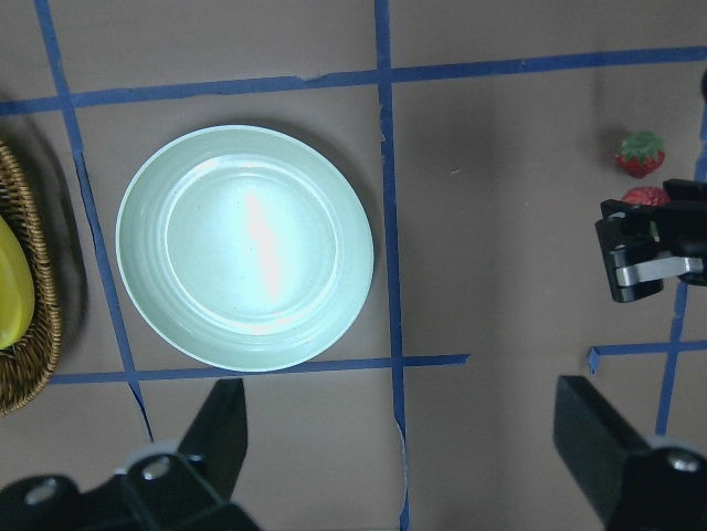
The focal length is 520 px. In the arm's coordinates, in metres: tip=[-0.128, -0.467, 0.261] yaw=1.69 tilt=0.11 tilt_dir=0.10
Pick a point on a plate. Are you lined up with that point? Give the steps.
Plate: pixel (244, 242)
Going straight down, the gripper lands at: (384, 210)
Error right in the image: about -0.112 m
Error up in the image: about -0.023 m
Image right, in the arm's axes = (cos(yaw), sin(yaw)) = (cos(1.69), sin(1.69)) = (-0.119, 0.993)
Image up, in the arm's axes = (-sin(yaw), cos(yaw)) = (-0.993, -0.119)
Move = error right * image right + error up * image up = -0.112 * (-0.119, 0.993) + (-0.023) * (-0.993, -0.119) = (0.036, -0.108) m
New position = tip + move = (-0.128, -0.467) + (0.036, -0.108) = (-0.092, -0.575) m
Length of the move = sqrt(0.036^2 + (-0.108)^2) = 0.114 m
Lined up (within 0.02 m)? 0.114 >= 0.02, so no
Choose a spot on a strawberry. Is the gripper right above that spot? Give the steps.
Strawberry: pixel (642, 155)
Going straight down, the gripper lands at: (384, 210)
Error right in the image: about 0.181 m
Error up in the image: about 0.042 m
Image right, in the arm's axes = (cos(yaw), sin(yaw)) = (cos(1.69), sin(1.69)) = (-0.119, 0.993)
Image up, in the arm's axes = (-sin(yaw), cos(yaw)) = (-0.993, -0.119)
Move = error right * image right + error up * image up = 0.181 * (-0.119, 0.993) + 0.042 * (-0.993, -0.119) = (-0.063, 0.175) m
New position = tip + move = (-0.128, -0.467) + (-0.063, 0.175) = (-0.191, -0.292) m
Length of the move = sqrt((-0.063)^2 + 0.175^2) = 0.186 m
Lined up (within 0.02 m)? 0.186 >= 0.02, so no
